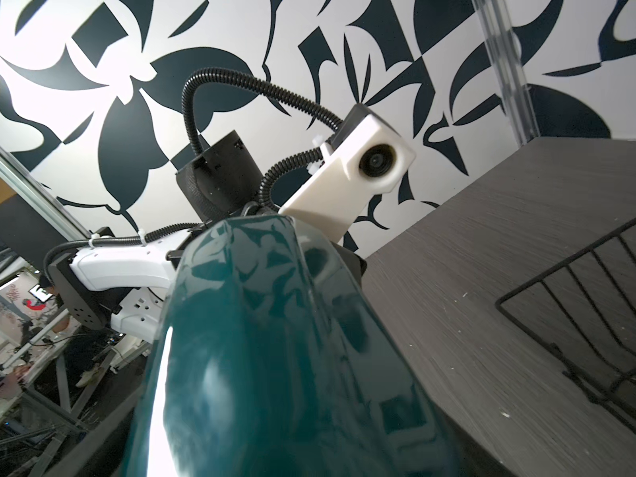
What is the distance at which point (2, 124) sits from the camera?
1.570 ft

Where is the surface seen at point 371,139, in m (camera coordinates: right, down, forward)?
(0.027, -0.050, 0.152)

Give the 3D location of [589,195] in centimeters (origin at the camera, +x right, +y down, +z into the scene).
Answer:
(43.1, -6.4, 50.5)

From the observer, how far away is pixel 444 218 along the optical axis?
0.656 metres

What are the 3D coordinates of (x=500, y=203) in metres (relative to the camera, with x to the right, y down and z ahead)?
(0.357, -0.064, 0.596)

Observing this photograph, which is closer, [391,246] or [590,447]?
[590,447]

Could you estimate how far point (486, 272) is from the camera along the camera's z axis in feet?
1.620

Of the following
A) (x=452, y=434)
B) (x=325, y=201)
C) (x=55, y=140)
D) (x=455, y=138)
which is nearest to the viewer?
(x=452, y=434)

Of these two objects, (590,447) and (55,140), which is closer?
(590,447)

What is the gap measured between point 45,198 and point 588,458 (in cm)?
95.7

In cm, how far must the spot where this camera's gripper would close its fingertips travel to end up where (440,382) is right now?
37.9

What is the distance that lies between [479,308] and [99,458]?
1.629ft

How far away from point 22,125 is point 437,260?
913 mm

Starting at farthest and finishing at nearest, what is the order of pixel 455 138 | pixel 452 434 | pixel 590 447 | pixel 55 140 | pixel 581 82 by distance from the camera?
pixel 455 138 → pixel 581 82 → pixel 55 140 → pixel 590 447 → pixel 452 434

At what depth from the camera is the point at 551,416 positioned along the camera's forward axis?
0.320 meters

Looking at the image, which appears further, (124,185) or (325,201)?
(124,185)

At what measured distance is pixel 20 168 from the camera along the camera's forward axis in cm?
51.0

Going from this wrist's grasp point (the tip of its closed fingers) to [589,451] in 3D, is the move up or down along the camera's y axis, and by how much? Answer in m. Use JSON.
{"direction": "down", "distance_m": 0.135}

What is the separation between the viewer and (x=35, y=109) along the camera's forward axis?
485 millimetres

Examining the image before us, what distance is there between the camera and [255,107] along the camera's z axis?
0.591 meters

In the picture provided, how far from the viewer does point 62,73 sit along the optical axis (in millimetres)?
479

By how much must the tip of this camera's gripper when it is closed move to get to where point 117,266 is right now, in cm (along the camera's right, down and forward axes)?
(-24.4, -1.7, 21.7)

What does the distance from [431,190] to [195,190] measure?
26.79 inches

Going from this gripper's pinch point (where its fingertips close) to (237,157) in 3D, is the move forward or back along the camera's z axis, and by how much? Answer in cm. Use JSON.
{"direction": "forward", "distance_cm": 13.2}

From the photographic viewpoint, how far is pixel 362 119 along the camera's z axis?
164 millimetres

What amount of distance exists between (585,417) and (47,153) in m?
0.956

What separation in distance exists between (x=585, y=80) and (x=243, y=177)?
701 mm
